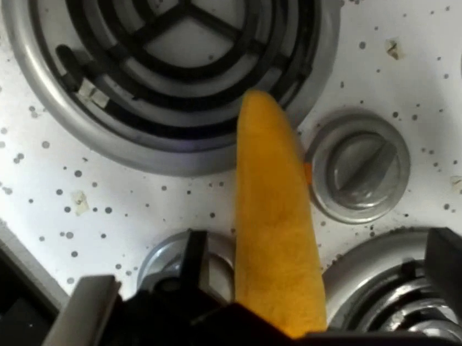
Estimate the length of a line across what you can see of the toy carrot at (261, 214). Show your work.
Real size ~ 3.1 cm
Edge pixels: (235, 216), (311, 212)
Size in the image = sqrt((311 - 235)**2 + (216 - 212)**2) = 76 px
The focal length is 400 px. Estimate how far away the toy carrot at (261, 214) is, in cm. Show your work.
Distance from the camera = focal length * real size / size in the image = 400 * 3.1 / 76 = 16.3 cm
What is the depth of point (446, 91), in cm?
20.2
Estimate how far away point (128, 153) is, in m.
0.170
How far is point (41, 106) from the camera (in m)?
0.165
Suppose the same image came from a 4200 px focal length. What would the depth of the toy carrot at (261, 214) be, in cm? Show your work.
Distance from the camera = focal length * real size / size in the image = 4200 * 3.1 / 76 = 171.3 cm
